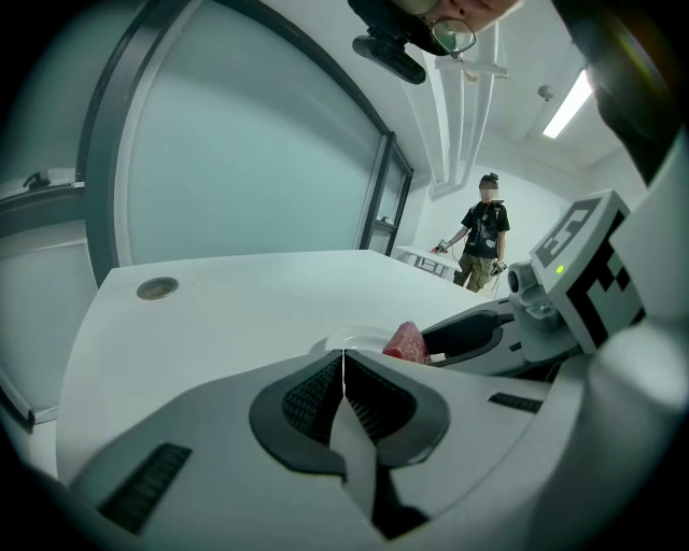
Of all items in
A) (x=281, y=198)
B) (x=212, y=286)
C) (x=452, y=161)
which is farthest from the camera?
(x=452, y=161)

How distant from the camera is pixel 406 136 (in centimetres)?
117.1

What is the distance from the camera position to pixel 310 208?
960 millimetres

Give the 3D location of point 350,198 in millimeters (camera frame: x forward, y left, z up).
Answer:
(1247, -48, 623)

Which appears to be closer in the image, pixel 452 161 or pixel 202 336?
pixel 202 336

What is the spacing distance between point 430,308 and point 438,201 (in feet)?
10.392

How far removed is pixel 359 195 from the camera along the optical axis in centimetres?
132.3

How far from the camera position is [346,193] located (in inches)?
46.20

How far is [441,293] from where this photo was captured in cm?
47.1

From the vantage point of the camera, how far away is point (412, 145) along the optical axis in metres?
1.312

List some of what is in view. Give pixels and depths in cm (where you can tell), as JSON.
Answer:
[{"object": "person", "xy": [481, 239]}, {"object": "round cable grommet", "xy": [157, 287]}, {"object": "meat", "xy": [408, 343], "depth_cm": 12.9}]

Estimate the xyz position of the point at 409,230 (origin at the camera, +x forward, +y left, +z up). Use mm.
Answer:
(2166, -921, 628)

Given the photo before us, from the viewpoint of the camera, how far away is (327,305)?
0.890 ft

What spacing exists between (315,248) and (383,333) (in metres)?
1.025

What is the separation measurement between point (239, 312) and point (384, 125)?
169.0 centimetres

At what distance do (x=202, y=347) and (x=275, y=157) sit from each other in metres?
0.830

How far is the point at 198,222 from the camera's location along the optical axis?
1.616 ft

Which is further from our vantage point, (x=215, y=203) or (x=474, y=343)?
(x=215, y=203)
